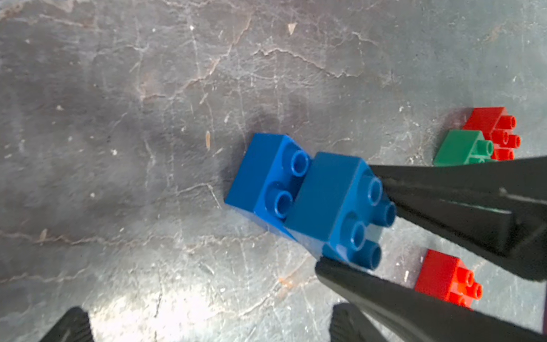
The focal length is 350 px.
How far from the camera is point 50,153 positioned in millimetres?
99

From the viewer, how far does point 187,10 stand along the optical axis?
126 millimetres

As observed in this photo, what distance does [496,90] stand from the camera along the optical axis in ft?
1.067

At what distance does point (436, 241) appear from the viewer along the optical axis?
0.889ft

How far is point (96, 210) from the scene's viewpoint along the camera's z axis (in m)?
0.110

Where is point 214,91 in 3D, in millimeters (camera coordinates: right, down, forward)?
(-24, -30, 138)

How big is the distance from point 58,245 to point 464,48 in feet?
0.960

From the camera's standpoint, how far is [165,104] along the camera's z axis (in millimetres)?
124

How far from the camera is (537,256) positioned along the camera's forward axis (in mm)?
148

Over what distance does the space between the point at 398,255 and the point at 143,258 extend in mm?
168

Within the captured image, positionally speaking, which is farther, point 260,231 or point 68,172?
point 260,231

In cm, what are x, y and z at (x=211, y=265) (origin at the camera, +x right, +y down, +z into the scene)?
(-2.6, 3.5, 14.5)

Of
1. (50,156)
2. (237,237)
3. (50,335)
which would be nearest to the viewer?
(50,335)

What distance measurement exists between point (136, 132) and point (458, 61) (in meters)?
0.246

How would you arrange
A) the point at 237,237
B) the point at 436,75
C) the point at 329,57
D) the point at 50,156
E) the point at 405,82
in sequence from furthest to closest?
the point at 436,75 → the point at 405,82 → the point at 329,57 → the point at 237,237 → the point at 50,156

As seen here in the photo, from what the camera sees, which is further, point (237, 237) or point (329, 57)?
point (329, 57)

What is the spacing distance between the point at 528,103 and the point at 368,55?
248mm

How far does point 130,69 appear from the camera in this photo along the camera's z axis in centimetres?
11.3

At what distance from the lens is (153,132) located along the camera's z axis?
122mm

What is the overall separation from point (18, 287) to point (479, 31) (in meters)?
0.335

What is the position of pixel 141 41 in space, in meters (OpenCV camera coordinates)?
(-0.046, -0.043, 0.115)

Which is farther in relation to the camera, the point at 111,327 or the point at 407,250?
the point at 407,250

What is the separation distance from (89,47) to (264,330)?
13.4 cm
